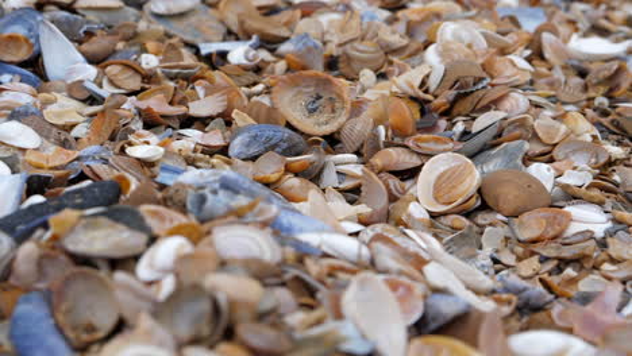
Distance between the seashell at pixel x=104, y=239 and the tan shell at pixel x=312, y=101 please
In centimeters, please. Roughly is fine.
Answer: approximately 15 cm
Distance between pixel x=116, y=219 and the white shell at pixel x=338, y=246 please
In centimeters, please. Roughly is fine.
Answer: approximately 7 cm
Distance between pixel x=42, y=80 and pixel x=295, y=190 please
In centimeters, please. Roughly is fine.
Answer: approximately 15 cm
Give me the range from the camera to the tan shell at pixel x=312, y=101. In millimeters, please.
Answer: approximately 425 mm
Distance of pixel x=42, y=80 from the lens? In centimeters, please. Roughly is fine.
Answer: approximately 45 cm
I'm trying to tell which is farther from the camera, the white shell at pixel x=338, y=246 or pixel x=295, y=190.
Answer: pixel x=295, y=190
